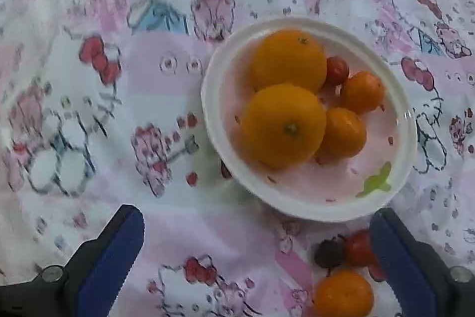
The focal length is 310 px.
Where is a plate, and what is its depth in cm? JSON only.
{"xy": [349, 190], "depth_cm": 24.3}
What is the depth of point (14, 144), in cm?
18.2
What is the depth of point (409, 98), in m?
0.297
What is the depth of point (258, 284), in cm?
20.5
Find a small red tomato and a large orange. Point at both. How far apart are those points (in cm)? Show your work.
Small red tomato: pixel (360, 255), depth: about 21.0 cm
Large orange: pixel (288, 57), depth: about 23.9 cm
Offset across the image: about 16.2 cm
Depth offset = 23.9 - 21.0 = 2.9 cm
Total distance = sqrt(offset across the image^2 + depth offset^2) = sqrt(16.2^2 + 2.9^2) = 16.5 cm
